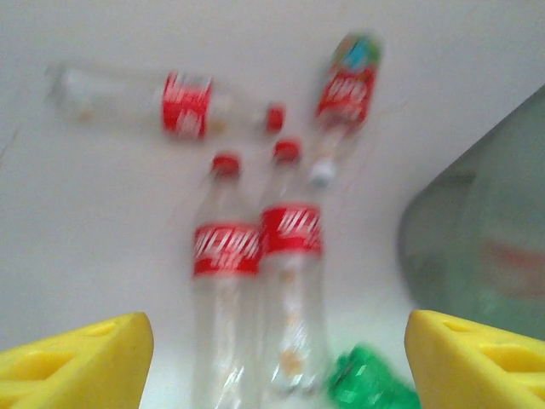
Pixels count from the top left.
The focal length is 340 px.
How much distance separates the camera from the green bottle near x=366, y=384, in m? 0.275
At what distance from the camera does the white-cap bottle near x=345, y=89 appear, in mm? 377
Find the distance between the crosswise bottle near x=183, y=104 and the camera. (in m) 0.339
